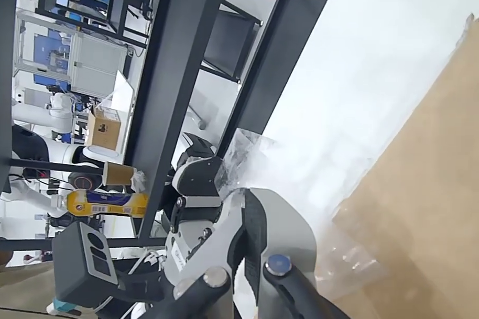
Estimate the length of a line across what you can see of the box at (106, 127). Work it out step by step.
Real size: about 17.3 cm
Endpoints: (87, 124), (119, 130)
Size in pixels = sqrt((119 - 87)^2 + (130 - 124)^2) = 33 px
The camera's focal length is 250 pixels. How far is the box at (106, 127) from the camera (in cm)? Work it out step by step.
Depth = focal length * real size / size in pixels = 250 * 17.3 / 33 = 131.1 cm
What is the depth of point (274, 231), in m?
0.093
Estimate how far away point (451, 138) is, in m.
0.101
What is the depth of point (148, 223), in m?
0.600
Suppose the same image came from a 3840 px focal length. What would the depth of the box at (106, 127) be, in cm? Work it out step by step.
Depth = focal length * real size / size in pixels = 3840 * 17.3 / 33 = 2013.1 cm
